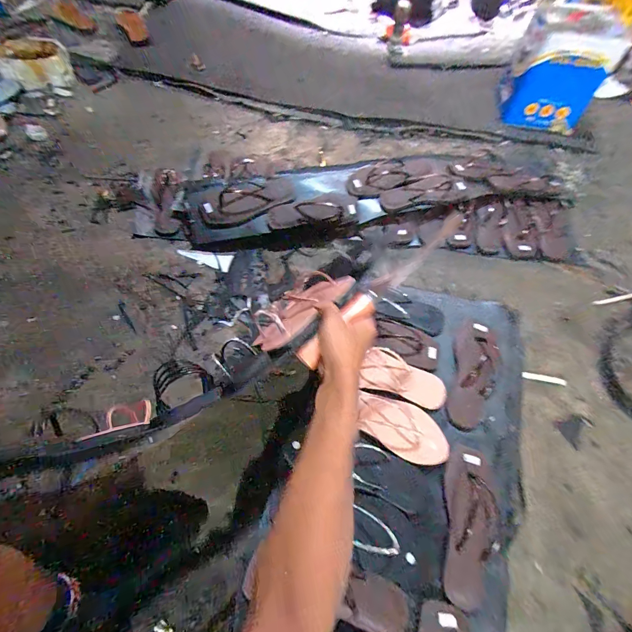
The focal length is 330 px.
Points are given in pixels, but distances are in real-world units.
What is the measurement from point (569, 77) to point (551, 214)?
0.483m

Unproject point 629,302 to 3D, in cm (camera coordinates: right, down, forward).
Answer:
(75.5, -3.4, 78.9)

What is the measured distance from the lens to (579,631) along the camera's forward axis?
19.56 inches

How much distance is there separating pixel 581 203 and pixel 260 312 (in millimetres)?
960

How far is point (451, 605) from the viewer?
0.495 m

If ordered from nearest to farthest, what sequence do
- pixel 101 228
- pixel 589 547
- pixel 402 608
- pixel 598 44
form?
pixel 402 608, pixel 589 547, pixel 101 228, pixel 598 44

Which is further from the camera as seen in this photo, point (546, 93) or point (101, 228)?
point (546, 93)

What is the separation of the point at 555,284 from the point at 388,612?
775mm

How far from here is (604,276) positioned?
824 millimetres

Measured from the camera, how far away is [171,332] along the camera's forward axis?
0.709 meters

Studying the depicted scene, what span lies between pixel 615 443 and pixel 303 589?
2.291 feet

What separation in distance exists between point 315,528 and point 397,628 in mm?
312

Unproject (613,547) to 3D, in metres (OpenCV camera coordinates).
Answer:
(0.500, 0.389, 0.553)

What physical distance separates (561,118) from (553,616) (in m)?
1.301

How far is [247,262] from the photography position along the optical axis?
823 mm

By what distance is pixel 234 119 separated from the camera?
3.435 feet

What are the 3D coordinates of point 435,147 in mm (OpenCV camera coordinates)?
(385, -545, 1052)

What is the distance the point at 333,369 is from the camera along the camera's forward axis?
40.3 centimetres

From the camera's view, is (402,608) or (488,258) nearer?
(402,608)

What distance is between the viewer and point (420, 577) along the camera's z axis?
0.508 m

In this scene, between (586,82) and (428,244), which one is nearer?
(428,244)

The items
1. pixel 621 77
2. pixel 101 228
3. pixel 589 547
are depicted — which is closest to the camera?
pixel 589 547

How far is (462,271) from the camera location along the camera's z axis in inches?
32.17
